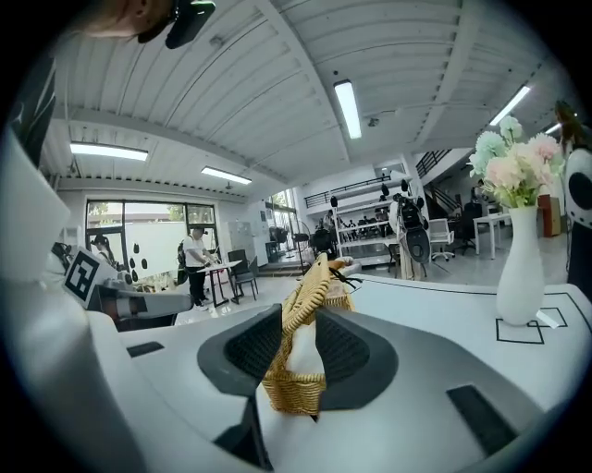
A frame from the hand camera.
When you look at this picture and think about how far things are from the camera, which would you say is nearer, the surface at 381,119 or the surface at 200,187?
The surface at 381,119.

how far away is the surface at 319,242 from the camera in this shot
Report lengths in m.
3.75 metres.

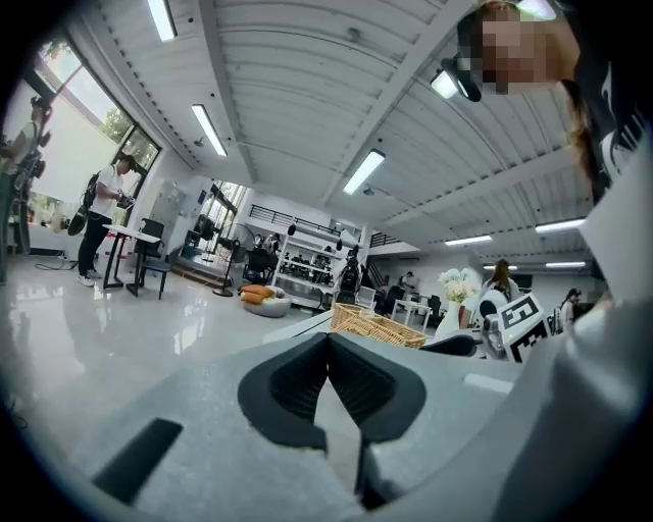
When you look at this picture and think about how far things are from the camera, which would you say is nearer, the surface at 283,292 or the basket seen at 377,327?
The basket seen at 377,327.

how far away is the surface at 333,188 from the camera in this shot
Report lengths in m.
3.09 metres.

